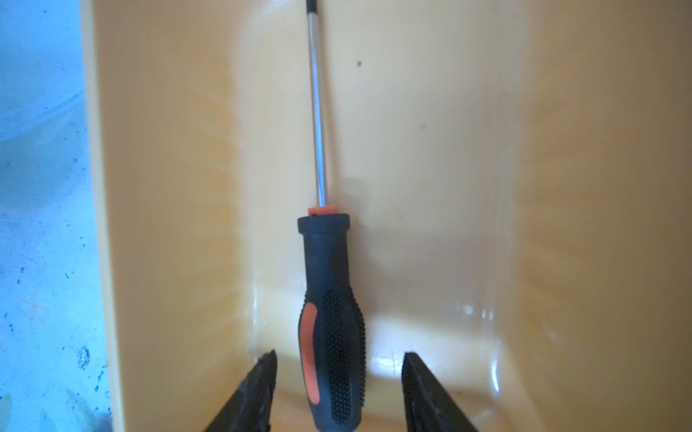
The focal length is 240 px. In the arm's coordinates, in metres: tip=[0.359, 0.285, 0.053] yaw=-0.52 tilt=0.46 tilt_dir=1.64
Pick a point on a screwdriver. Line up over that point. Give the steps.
Screwdriver: at (330, 324)
Spot straight below the gripper: (345, 345)
Error right in the image ≈ -0.006 m
Error up in the image ≈ 0.008 m
Image right, in the arm's axes = (cos(yaw), sin(yaw)) = (cos(-0.52), sin(-0.52)) = (0.868, -0.497)
Image up, in the arm's axes = (-sin(yaw), cos(yaw)) = (0.497, 0.868)
Move = error right × image right + error up × image up = -0.006 × (0.868, -0.497) + 0.008 × (0.497, 0.868) = (-0.001, 0.010) m
Goal = tip + move = (0.359, 0.285) + (-0.001, 0.010) = (0.358, 0.295) m
Distance to move = √((-0.001)² + 0.010²) = 0.010 m
Already lined up (within 0.02 m)? 0.010 < 0.02, so yes
